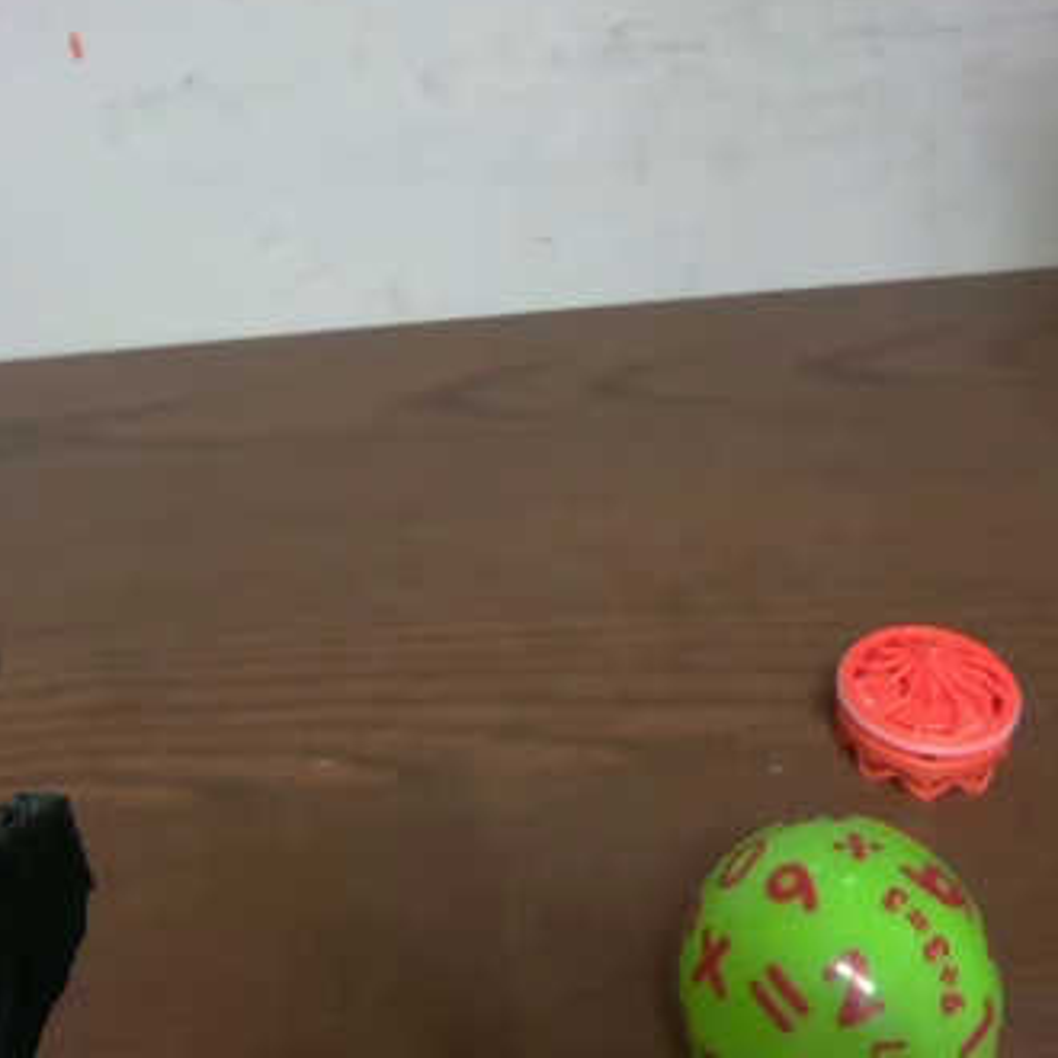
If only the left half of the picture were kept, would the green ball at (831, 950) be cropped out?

Yes.

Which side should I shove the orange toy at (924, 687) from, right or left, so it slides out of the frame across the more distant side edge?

Right.

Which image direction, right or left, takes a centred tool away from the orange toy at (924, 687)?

Left.

